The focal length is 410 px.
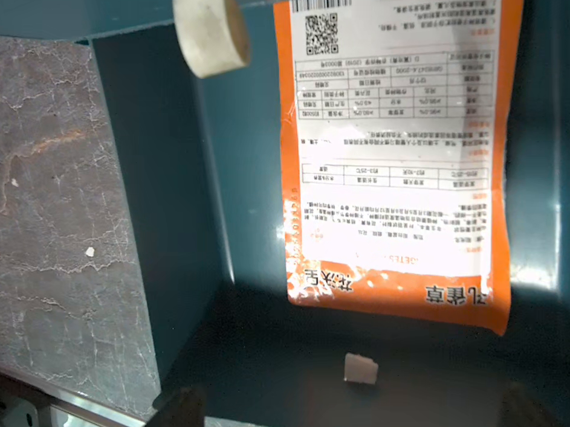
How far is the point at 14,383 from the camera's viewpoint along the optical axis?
389mm

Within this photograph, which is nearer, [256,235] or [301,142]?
[301,142]

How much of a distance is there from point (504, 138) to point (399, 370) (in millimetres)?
117

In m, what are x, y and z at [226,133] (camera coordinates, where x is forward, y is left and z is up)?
(0.232, 0.031, 0.043)

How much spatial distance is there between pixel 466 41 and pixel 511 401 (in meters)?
0.136

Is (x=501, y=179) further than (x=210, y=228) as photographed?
No

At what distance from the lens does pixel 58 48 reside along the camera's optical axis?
0.925ft

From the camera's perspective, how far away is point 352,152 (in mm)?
199

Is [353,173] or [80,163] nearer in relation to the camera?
[353,173]

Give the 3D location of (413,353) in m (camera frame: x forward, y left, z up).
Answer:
(0.209, -0.068, -0.067)

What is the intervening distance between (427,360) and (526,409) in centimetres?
13.0

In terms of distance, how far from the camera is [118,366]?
0.326 metres

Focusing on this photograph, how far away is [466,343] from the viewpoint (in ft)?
0.640

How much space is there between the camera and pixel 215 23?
3.46 inches

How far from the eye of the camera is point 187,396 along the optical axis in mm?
97

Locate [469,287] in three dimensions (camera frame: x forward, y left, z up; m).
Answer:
(0.186, -0.089, -0.033)

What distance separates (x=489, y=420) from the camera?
0.560 feet

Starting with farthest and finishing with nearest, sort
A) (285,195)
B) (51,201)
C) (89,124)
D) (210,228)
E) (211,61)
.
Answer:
1. (51,201)
2. (89,124)
3. (210,228)
4. (285,195)
5. (211,61)

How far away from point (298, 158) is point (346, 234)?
44 millimetres

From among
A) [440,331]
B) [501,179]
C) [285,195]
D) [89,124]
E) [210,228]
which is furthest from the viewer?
[89,124]

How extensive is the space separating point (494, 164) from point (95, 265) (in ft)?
0.890

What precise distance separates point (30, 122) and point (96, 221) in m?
0.082

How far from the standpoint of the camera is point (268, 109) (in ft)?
0.708
